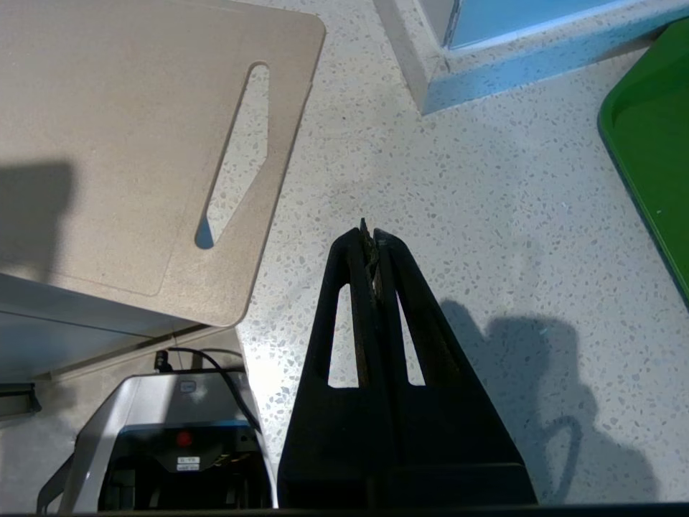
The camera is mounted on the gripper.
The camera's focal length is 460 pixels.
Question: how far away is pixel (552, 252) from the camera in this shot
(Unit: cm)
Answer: 30.0 cm.

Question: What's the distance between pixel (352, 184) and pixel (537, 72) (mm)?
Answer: About 147 mm.

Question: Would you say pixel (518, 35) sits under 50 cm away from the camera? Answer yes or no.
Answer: yes

